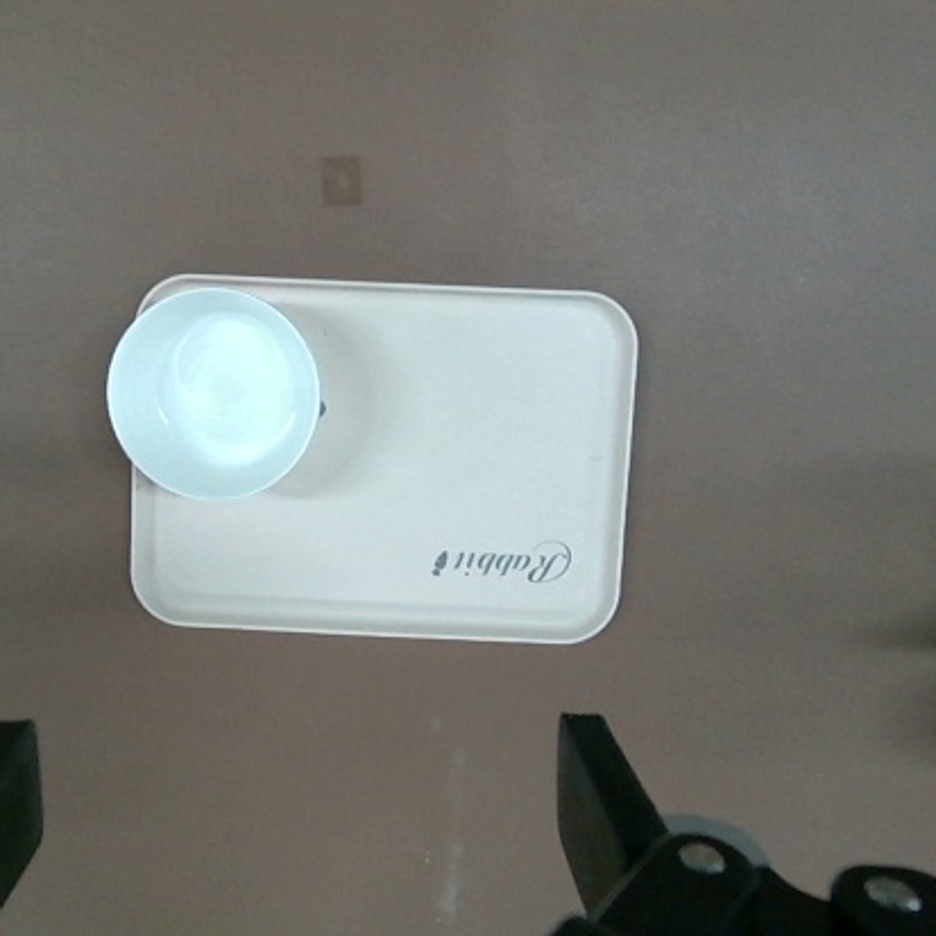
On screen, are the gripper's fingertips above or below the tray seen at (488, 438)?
below
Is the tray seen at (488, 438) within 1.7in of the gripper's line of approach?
nope
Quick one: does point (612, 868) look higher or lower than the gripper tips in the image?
lower
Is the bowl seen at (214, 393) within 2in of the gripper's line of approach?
nope
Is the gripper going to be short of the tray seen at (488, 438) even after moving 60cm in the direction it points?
nope
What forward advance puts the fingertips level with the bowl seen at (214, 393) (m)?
approximately 0.371m
